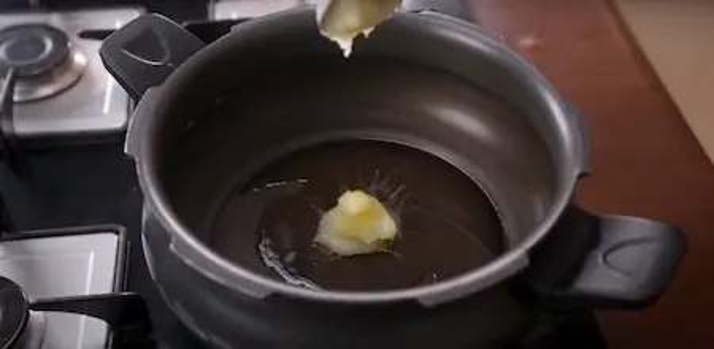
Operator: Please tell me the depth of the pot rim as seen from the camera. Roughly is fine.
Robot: Looks like 682 mm.
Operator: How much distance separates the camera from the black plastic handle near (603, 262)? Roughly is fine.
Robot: Roughly 723 mm.
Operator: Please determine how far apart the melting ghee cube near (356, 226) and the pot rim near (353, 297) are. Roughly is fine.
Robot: Around 122 mm.
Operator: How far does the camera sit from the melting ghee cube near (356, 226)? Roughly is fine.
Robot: Close to 801 mm.
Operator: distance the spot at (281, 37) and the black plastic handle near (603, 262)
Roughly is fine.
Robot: It's about 232 mm.
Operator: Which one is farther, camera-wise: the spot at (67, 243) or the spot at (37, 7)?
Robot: The spot at (37, 7), it's more distant.
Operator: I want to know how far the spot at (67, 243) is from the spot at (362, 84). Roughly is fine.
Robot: Around 198 mm.
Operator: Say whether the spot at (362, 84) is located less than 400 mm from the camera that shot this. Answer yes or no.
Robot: no
